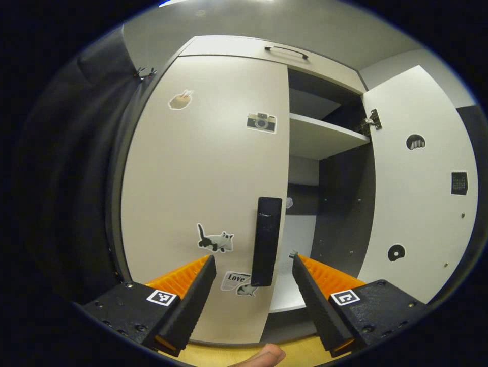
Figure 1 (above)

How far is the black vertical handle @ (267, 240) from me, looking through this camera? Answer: I'd estimate 7.4 inches.
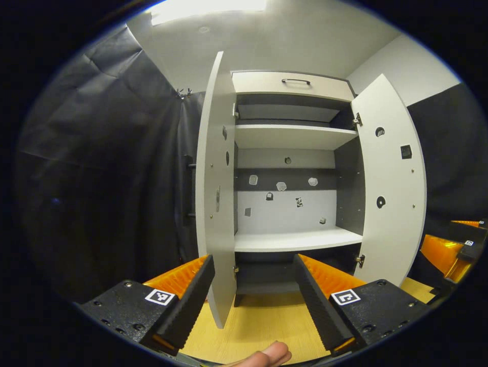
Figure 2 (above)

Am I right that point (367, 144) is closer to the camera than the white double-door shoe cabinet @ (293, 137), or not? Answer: Yes
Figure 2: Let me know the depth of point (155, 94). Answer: About 26.1 inches from the camera.
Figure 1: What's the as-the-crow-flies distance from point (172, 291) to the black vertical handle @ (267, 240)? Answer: The distance is about 5.4 inches.
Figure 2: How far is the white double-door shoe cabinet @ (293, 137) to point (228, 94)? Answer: roughly 13.1 inches
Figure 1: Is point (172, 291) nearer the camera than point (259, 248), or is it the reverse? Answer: I'd say point (172, 291).
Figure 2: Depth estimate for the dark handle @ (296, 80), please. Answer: The dark handle @ (296, 80) sits about 19.5 inches away.
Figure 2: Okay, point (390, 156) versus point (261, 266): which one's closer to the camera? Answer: Point (390, 156) is nearer the lens.
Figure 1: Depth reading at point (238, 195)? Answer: The depth is 8.8 inches.
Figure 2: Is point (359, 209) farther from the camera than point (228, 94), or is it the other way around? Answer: I'd go with point (359, 209).
